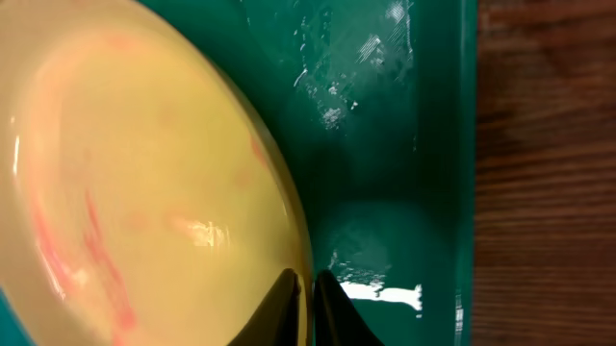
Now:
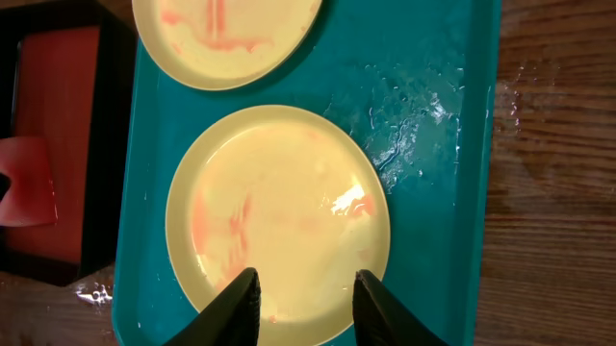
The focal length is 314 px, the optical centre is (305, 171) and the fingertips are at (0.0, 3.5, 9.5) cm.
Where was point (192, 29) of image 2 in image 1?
out of view
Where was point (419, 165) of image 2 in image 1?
[348, 91]
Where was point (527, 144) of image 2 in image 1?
[550, 8]
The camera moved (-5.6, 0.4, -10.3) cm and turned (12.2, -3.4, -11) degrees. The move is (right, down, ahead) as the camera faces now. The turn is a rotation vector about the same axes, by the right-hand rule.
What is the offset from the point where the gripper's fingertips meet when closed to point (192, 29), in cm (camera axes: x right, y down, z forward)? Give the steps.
Match in image 1: out of view, so can't triangulate
Estimated depth ≈ 28.0 cm
Right of the camera ≈ -10.2 cm
Down from the camera ≈ -12.9 cm
From the fingertips = (right, down, depth) − fingertips = (-10.2, -12.9, 28.0) − (0.0, 3.5, 9.5) = (-10.2, -16.4, 18.5) cm
Between the fingers? no
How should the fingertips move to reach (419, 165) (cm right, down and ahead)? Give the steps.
Match in image 1: (348, 91)
Lens distortion: small
Without the rotation = (348, 91) rotated by (-12.2, 3.4, 11) degrees = (374, 170)
Shift in x = 374 − 419 = -45 px
Pixels from centre = 374 − 305 = 69 px
Depth = (focal length × move right − pixels from centre × move ahead) / shift = (314 × (-5.6) − 69 × (-10.3)) / (-45) = (-1758.4 − (-710.7)) / (-45) = -1047.7 / (-45) = 23.3 cm
Right of the camera = (x − centre x) × depth / focal length = (419 − 305) × 23.3 / 314 = 8.5 cm
Down from the camera = (y − centre y) × depth / focal length = (165 − 171) × 23.3 / 314 = -0.4 cm
From the fingertips = (right, down, depth) − fingertips = (8.5, -0.4, 23.3) − (0.0, 3.5, 9.5) = (8.5, -3.9, 13.8) cm
Between the fingers? no
